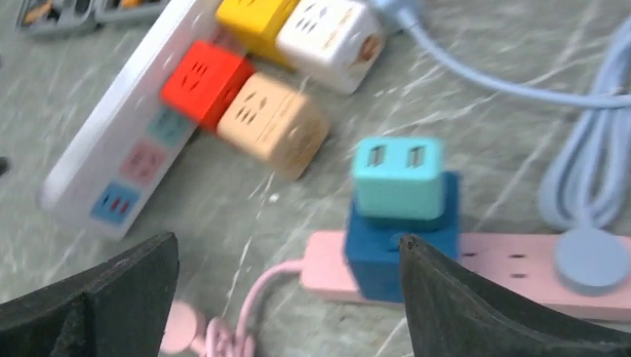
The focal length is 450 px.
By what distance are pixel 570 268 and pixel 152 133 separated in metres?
0.32

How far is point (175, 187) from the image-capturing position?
1.326 ft

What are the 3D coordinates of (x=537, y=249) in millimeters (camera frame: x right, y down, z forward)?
(133, 43, 269)

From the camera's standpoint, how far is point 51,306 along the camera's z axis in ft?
0.27

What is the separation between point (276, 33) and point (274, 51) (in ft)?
0.08

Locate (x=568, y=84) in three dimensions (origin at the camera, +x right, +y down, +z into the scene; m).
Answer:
(0.182, -0.067, 0.324)

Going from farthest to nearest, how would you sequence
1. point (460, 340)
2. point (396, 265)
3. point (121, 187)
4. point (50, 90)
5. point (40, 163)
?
point (50, 90) > point (40, 163) > point (121, 187) > point (396, 265) > point (460, 340)

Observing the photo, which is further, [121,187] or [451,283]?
[121,187]

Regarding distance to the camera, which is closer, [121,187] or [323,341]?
[323,341]

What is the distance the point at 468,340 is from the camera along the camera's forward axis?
8.5cm

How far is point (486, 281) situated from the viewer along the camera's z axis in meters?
0.10

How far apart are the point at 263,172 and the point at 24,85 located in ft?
1.16

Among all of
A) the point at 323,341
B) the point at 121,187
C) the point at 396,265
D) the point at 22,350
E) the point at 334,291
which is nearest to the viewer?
the point at 22,350

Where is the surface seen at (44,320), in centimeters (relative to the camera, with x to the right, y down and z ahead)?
(-4.6, 2.4, 7.3)

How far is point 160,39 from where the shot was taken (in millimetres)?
355

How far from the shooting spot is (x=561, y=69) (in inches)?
12.98

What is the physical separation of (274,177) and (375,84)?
0.376 ft

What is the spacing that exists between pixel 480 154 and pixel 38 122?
0.47 m

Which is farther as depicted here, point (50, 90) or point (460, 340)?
point (50, 90)

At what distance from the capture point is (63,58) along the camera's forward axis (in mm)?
512

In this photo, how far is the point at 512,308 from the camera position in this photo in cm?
8.4

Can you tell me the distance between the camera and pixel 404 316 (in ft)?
1.01

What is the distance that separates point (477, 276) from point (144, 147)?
0.33 m
